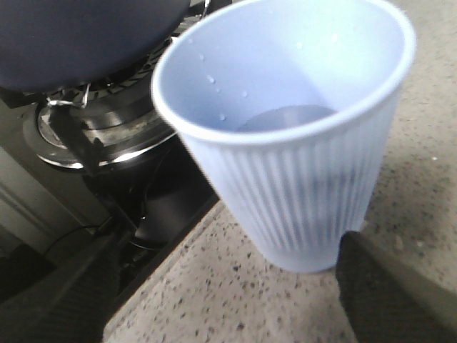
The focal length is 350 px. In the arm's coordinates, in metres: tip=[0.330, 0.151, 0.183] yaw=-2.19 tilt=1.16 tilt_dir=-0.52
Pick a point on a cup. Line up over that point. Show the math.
Cup: pixel (278, 91)
Spot straight below the gripper: (265, 326)
Offset right in the image ≈ 0.026 m
Offset up in the image ≈ 0.077 m
Image right, in the arm's axes = (cos(yaw), sin(yaw)) = (cos(-2.19), sin(-2.19)) = (-0.580, -0.814)
Image up, in the arm's axes = (-sin(yaw), cos(yaw)) = (0.814, -0.580)
Move = offset right · image right + offset up · image up = 0.026 · (-0.580, -0.814) + 0.077 · (0.814, -0.580) = (0.048, -0.066) m
Target = tip + move = (0.330, 0.151) + (0.048, -0.066) = (0.378, 0.085) m
Distance to move = √(0.048² + (-0.066)²) = 0.082 m
Lined up before the move (within 0.02 m)? 0.082 ≥ 0.02, so no
